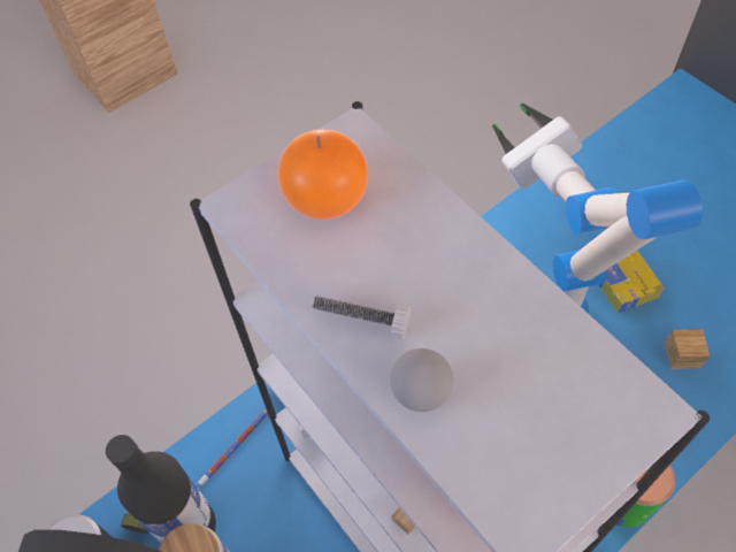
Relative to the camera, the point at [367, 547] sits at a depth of one hundred two centimetres.
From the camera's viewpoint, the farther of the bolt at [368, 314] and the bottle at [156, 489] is the bottle.
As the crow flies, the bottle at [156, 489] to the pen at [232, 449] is twenty-four centimetres.
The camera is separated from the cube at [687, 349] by one hundred twelve centimetres.
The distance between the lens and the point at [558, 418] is fifty centimetres.
